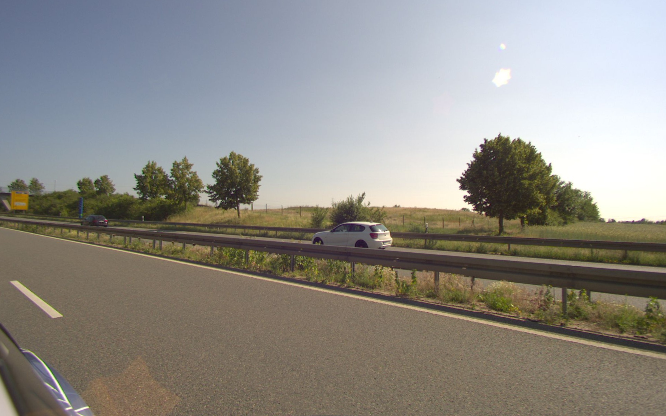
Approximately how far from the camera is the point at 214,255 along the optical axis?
11721mm

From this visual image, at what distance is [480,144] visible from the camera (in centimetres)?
2648

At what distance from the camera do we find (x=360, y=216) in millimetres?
25090

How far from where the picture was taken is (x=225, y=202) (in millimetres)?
37236

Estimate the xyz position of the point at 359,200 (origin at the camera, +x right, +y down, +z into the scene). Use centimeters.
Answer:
(249, -46, 2732)

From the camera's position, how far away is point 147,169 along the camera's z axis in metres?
59.0

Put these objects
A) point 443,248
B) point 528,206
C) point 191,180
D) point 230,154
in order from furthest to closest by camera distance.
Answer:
point 191,180 > point 230,154 > point 528,206 > point 443,248

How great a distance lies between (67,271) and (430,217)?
65057mm

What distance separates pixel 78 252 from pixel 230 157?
25.7 m

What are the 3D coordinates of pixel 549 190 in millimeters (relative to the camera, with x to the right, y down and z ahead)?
(20613, -1435, 32241)

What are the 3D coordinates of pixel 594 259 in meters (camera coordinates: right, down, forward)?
(10.15, 1.95, 13.18)

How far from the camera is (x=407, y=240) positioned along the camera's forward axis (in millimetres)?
14276

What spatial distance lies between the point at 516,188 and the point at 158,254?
24.4 m

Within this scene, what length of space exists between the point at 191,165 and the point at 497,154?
38.6 metres

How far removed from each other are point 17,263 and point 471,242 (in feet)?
59.2

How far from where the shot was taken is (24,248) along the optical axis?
15157 millimetres

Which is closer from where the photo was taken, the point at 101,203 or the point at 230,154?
the point at 230,154

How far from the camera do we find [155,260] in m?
11.0

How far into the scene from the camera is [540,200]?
24.3 meters

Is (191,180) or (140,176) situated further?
(140,176)

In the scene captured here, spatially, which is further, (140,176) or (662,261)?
(140,176)

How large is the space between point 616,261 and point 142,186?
61449 mm

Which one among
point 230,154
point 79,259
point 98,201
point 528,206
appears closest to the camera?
point 79,259
